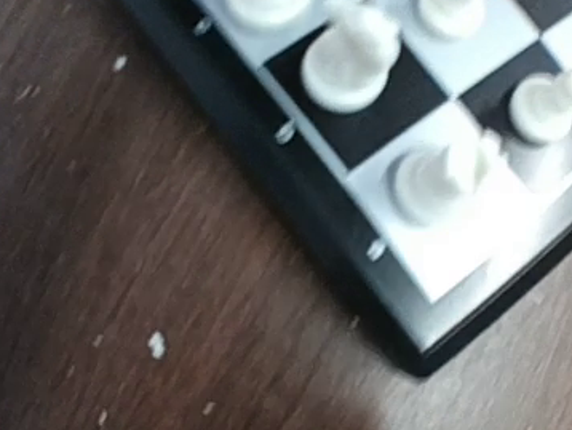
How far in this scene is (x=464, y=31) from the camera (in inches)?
4.67

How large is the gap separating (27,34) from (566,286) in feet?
0.533

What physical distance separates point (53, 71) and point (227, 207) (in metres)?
0.061

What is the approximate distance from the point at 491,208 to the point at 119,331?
0.303 feet

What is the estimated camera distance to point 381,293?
0.112 meters

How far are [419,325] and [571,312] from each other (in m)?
0.052

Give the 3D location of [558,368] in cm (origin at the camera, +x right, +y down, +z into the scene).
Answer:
(7.3, 4.0, 12.7)

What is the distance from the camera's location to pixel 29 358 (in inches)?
4.85

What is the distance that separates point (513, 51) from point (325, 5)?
0.047 meters

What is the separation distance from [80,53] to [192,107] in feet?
0.116

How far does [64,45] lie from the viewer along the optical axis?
5.24 inches

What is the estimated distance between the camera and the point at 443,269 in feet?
0.370

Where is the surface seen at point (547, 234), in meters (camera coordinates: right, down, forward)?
(0.060, 0.004, 0.114)

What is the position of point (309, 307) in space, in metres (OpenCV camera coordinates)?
(0.006, 0.022, 0.127)

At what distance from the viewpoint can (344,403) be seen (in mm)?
125

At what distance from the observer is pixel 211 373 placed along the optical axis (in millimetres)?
124

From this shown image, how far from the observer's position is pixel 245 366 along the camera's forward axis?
125 millimetres

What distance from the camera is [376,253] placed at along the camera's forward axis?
0.113 meters
